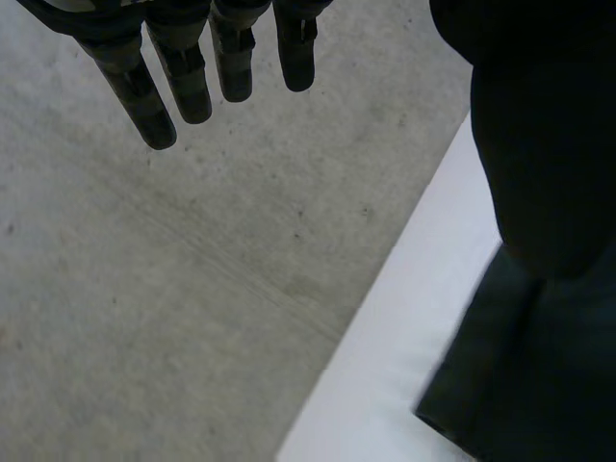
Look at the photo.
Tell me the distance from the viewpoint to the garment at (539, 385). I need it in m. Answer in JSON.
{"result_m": 0.222}

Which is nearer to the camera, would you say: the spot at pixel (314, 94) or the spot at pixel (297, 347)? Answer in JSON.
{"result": "spot at pixel (297, 347)"}

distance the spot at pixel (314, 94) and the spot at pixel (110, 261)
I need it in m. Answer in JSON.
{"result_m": 0.447}

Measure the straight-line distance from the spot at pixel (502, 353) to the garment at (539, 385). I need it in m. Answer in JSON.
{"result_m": 0.039}

